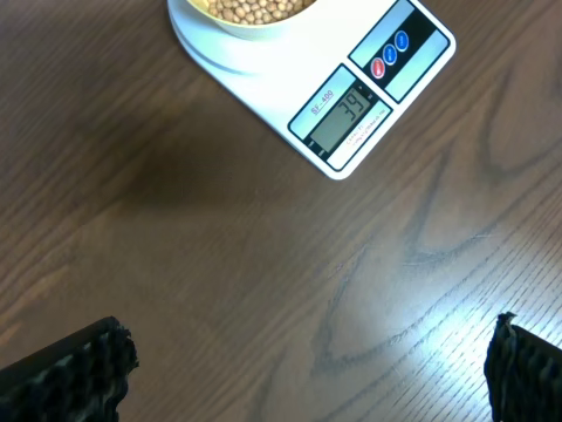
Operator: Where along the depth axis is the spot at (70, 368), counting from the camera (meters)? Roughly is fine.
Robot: 0.08 m.
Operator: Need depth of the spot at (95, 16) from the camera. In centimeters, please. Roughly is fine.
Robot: 34 cm.
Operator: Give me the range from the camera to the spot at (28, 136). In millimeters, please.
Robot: 336 mm.
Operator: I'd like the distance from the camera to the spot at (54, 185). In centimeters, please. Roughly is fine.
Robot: 33 cm.
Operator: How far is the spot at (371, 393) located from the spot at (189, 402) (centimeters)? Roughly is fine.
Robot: 15 cm.
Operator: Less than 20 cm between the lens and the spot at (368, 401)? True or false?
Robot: False.
